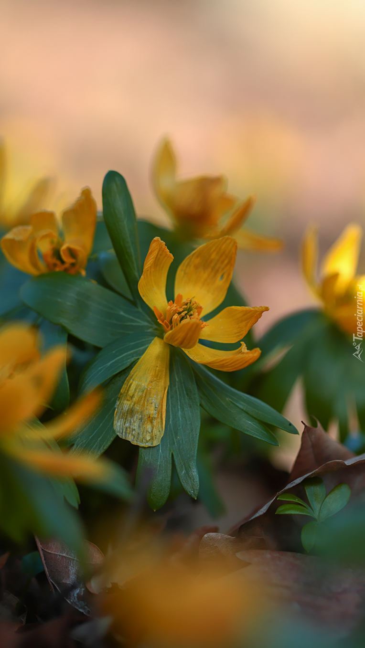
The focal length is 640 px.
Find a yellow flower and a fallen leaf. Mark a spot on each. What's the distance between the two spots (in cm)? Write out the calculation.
Yellow flower: pixel (182, 332), depth ≈ 10.3 cm
Fallen leaf: pixel (69, 570), depth ≈ 10.1 cm
Difference across the image ≈ 4.2 cm
Depth difference = 10.3 - 10.1 = 0.2 cm
Straight-line distance = √(difference across the image² + depth difference²) = √(4.2² + 0.2²) = 4.2 cm
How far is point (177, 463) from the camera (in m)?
0.101
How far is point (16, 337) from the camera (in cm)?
9.0
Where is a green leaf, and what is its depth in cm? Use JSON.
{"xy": [175, 435], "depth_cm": 10.3}
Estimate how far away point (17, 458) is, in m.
0.086
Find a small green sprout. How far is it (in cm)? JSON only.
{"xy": [314, 506], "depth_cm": 10.4}
